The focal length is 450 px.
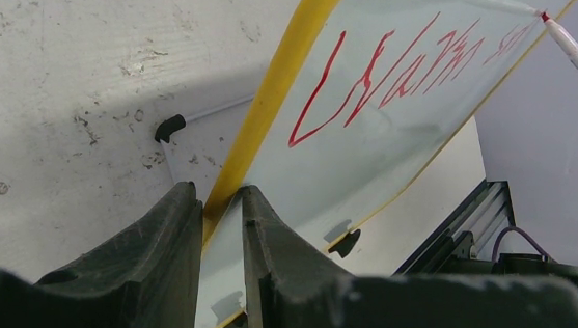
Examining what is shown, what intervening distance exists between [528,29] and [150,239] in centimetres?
29.8

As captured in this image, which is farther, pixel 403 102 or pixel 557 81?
pixel 557 81

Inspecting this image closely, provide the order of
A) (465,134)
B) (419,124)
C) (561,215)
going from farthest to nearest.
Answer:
(561,215) → (465,134) → (419,124)

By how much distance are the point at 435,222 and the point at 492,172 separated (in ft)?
1.036

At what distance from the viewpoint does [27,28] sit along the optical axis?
239 millimetres

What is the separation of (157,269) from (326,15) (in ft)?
0.226

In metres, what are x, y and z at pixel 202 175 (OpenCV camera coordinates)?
(-0.066, 0.009, 0.337)

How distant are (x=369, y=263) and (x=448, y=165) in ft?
0.857

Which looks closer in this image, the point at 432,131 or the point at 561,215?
the point at 432,131

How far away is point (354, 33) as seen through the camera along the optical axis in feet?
0.415

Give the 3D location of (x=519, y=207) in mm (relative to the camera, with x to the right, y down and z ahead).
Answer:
(425, 79, 894)

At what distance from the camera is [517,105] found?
844mm

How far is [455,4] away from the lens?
16.8cm

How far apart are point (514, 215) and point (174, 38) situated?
31.61 inches

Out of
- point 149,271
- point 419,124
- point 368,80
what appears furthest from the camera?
point 419,124

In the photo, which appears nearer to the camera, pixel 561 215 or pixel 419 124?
pixel 419 124

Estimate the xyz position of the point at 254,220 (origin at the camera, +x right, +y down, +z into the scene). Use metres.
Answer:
(-0.008, 0.013, 0.106)

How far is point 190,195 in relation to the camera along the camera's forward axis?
127 millimetres

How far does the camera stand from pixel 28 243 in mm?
238

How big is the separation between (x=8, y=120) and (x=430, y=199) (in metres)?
0.547

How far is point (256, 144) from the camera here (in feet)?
0.433

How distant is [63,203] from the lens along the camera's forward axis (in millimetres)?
254

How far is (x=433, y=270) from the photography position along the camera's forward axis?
0.634m
